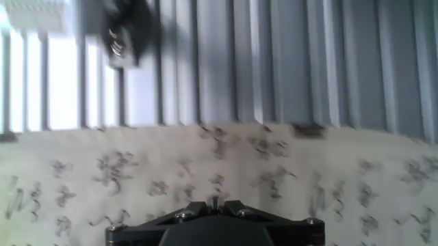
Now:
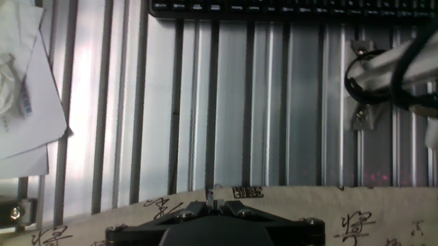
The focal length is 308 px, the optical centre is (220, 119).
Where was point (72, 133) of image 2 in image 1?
out of view
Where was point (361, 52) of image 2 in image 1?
out of view
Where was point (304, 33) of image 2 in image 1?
out of view
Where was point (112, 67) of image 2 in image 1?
out of view
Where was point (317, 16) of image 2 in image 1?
out of view
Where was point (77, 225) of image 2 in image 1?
out of view
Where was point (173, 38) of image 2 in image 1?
out of view
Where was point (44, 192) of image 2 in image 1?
out of view
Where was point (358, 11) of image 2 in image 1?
out of view
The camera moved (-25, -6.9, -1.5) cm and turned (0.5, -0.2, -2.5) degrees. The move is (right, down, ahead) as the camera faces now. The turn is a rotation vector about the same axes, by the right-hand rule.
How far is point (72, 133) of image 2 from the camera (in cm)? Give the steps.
Match in image 1: out of view, so can't triangulate
Depth ≈ 33.5 cm
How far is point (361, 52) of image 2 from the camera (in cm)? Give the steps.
Match in image 1: out of view, so can't triangulate
Depth ≈ 33.7 cm
